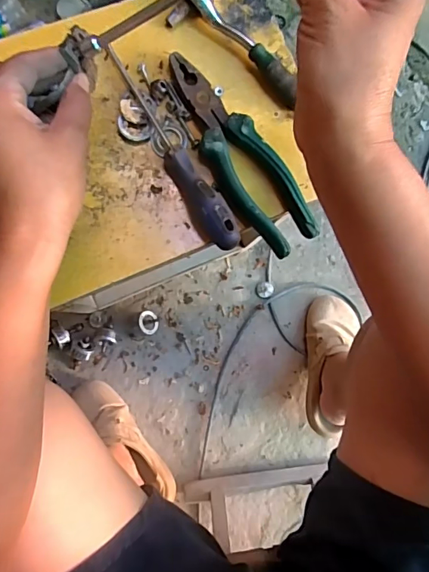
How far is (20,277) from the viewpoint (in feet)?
0.864

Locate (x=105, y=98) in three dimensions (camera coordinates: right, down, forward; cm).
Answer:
(-9.7, -16.8, 40.2)

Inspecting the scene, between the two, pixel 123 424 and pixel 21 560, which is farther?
pixel 123 424

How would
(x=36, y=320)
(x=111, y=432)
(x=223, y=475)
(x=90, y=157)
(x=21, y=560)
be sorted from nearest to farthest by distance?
(x=36, y=320) → (x=21, y=560) → (x=90, y=157) → (x=111, y=432) → (x=223, y=475)

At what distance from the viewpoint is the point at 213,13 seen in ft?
1.308

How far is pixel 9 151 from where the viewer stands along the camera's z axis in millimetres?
258

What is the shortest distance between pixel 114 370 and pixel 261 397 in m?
0.267

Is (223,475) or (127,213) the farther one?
(223,475)

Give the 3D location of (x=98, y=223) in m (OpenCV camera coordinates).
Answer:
(-0.101, -0.054, 0.393)

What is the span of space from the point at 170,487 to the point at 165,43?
613mm

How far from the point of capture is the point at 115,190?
0.398 m

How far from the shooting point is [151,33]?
408 millimetres

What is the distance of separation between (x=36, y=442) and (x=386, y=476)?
0.270m

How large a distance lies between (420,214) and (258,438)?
25.34 inches

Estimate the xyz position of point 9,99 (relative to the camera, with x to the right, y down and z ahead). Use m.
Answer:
(-0.119, -0.108, 0.260)

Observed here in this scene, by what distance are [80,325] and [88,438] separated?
444 mm

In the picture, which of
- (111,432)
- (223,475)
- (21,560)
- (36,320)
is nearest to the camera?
(36,320)

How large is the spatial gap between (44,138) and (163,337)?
0.572m

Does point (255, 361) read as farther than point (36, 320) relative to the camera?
Yes

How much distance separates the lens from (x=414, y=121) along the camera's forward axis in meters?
0.889

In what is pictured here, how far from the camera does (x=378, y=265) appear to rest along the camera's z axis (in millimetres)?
262

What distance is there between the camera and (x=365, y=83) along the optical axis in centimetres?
22.1

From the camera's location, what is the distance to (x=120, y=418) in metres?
0.739
